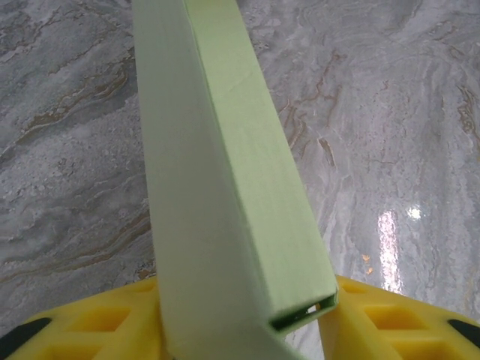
**Question:** how far left right up down to get on the paper box seen at <217, 172>
[A] left by 1 centimetre, then up by 4 centimetres
[B] left by 1 centimetre, then down by 4 centimetres
**Answer:** [A]

